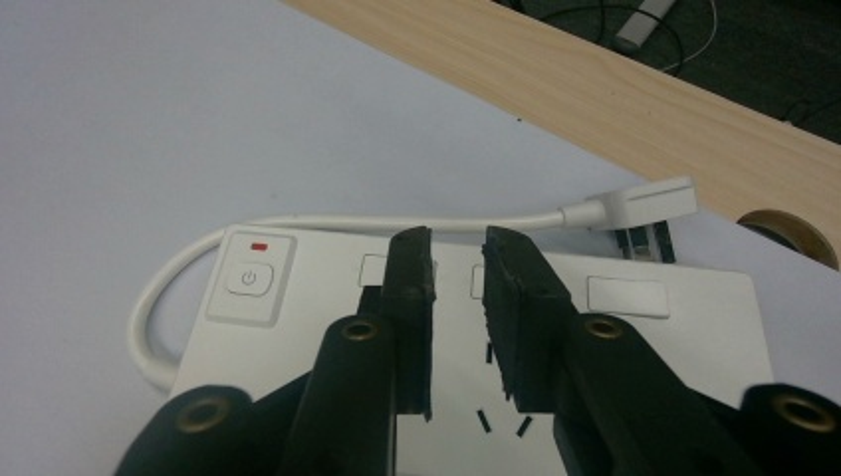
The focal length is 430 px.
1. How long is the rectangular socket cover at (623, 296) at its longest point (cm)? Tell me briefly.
2.9 cm, roughly.
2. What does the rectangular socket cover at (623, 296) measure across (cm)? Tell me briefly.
Around 1.3 cm, I'd say.
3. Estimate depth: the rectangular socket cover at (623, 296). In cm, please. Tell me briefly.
Looks like 16.1 cm.
